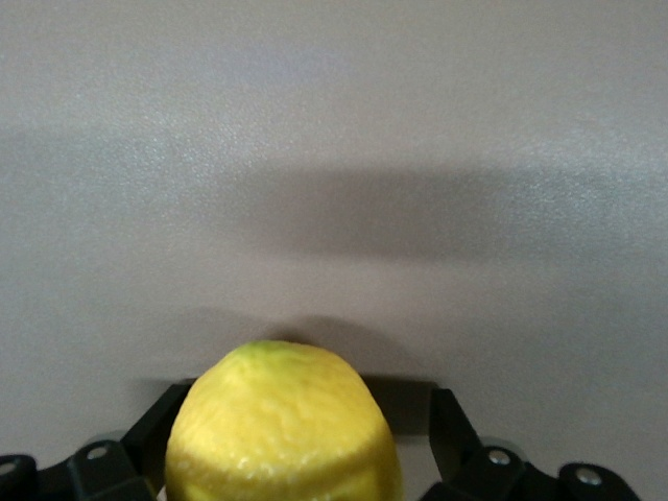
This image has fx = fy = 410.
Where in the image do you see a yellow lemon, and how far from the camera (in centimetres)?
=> (283, 438), 10.1 centimeters
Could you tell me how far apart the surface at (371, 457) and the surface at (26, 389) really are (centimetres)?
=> roughly 12.8 centimeters
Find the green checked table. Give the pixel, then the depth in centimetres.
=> I don't see any green checked table in this image.
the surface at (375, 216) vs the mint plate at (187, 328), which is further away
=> I don't see a mint plate.
